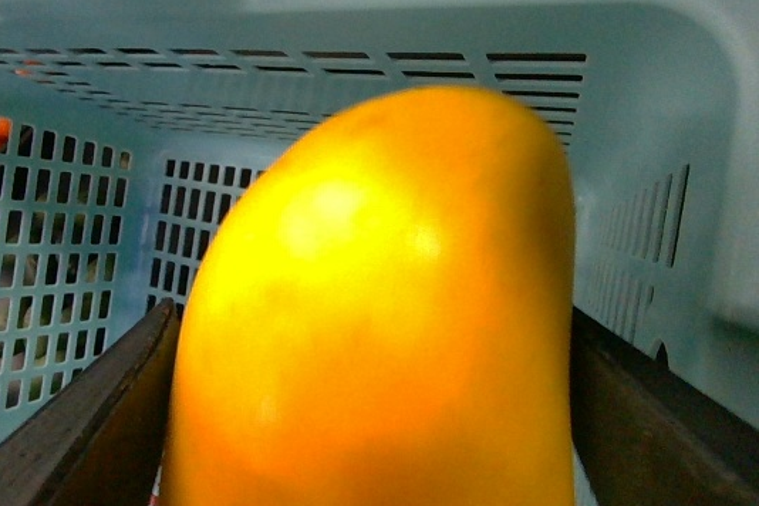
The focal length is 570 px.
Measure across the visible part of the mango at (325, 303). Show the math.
True size: about 5.5 cm
Edges: (188, 303), (570, 303)
Apparent size = 570 - 188 = 382 px
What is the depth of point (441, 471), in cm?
6.8
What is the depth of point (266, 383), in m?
0.071
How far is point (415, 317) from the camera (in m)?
0.069
